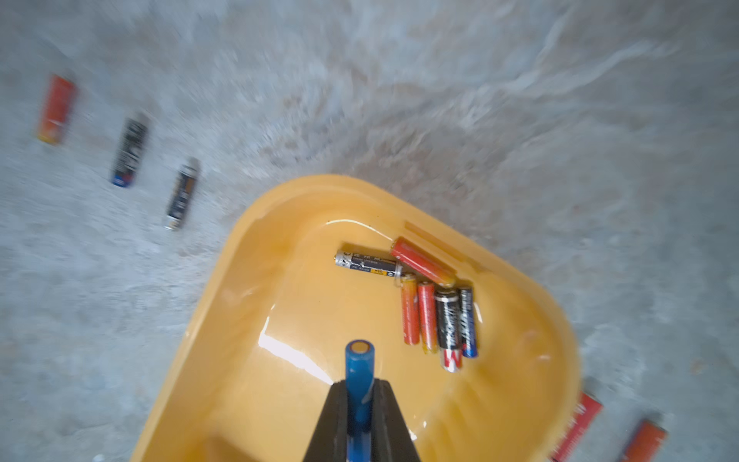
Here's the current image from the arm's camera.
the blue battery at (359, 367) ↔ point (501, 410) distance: 107mm
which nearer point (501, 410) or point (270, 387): Point (501, 410)
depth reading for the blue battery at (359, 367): 86mm
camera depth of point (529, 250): 170mm
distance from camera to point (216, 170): 188mm
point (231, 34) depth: 177mm
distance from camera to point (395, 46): 166mm
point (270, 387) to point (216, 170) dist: 156mm
